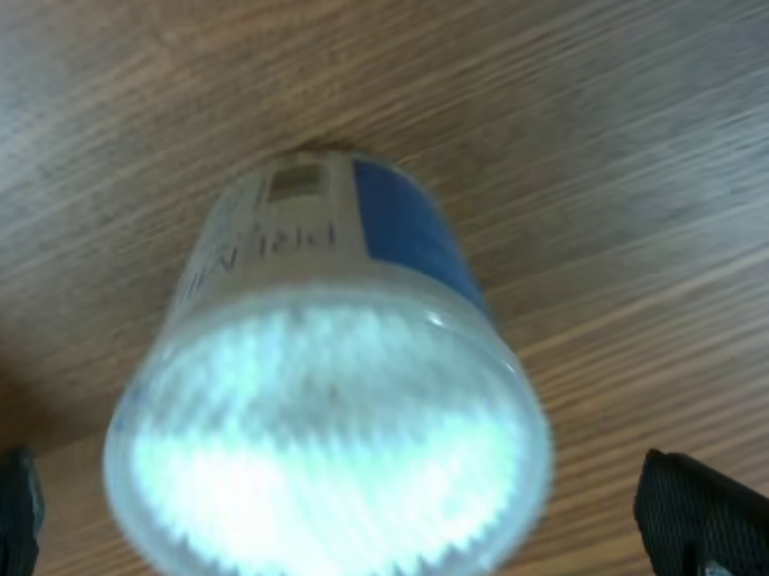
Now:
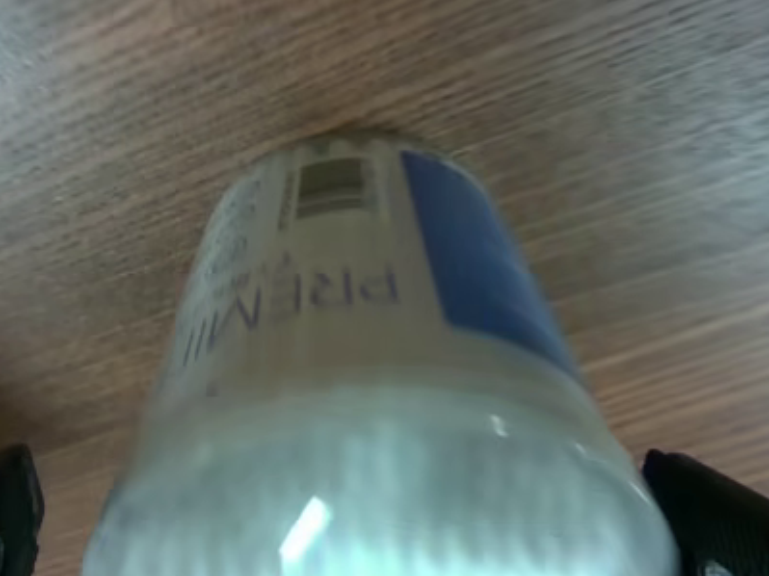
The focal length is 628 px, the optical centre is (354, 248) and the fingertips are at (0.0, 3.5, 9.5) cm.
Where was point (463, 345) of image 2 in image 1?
[379, 269]
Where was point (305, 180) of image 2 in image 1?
[276, 180]
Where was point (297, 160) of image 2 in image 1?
[271, 168]
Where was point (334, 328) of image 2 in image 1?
[286, 263]
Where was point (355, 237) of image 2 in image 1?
[308, 210]
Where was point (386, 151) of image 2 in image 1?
[340, 158]
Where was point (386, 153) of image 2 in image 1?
[340, 160]
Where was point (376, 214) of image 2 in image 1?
[326, 197]
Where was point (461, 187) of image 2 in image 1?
[401, 185]
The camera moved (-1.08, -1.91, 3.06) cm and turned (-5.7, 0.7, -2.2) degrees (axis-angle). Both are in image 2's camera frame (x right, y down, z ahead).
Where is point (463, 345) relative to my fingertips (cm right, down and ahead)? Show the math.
Same point in image 1: (379, 269)
Lens distortion: small
Corrected for the turn = (379, 269) rotated by (5.7, -0.7, 2.2) degrees = (372, 207)
Shift in y = 207 - 345 = -138 px
Pixels from centre = 207 - 248 = -41 px
Depth = (focal length · move down - pixels from centre · move ahead) / shift = (628 · (-1.91) - (-41) · 3.06) / (-138) = (-1199.48 - (-125.46)) / (-138) = -1074.02 / (-138) = 7.8 cm
Right of the camera = (x - centre x) · depth / focal length = (463 - 354) · 7.8 / 628 = 1.4 cm
Down from the camera = (y - centre y) · depth / focal length = (345 - 248) · 7.8 / 628 = 1.2 cm
From the fingertips = (right, down, depth) - fingertips = (1.4, 1.2, 7.8) - (0.0, 3.5, 9.5) = (1.4, -2.3, -1.7) cm
Is that point where the fingertips would close? no
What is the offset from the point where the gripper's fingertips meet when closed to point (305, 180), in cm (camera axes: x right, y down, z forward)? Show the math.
Same point in image 1: (276, 180)
Lens distortion: small
Corrected for the turn = (276, 180) rotated by (5.7, -0.7, 2.2) degrees = (271, 113)
Shift in y = 113 - 180 = -67 px
Pixels from centre = 113 - 248 = -135 px
Depth = (focal length · move down - pixels from centre · move ahead) / shift = (628 · (-1.91) - (-135) · 3.06) / (-67) = (-1199.48 - (-413.1)) / (-67) = -786.38 / (-67) = 11.7 cm
Right of the camera = (x - centre x) · depth / focal length = (305 - 354) · 11.7 / 628 = -0.9 cm
Down from the camera = (y - centre y) · depth / focal length = (180 - 248) · 11.7 / 628 = -1.3 cm
From the fingertips = (right, down, depth) - fingertips = (-0.9, -1.3, 11.7) - (0.0, 3.5, 9.5) = (-0.9, -4.8, 2.2) cm
Is that point where the fingertips would close? no
